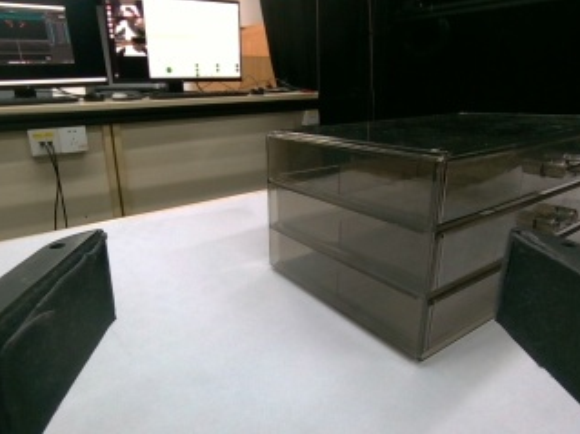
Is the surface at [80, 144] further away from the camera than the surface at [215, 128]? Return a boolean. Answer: false
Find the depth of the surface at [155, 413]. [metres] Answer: approximately 0.176 m
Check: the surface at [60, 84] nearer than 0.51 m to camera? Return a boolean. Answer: false
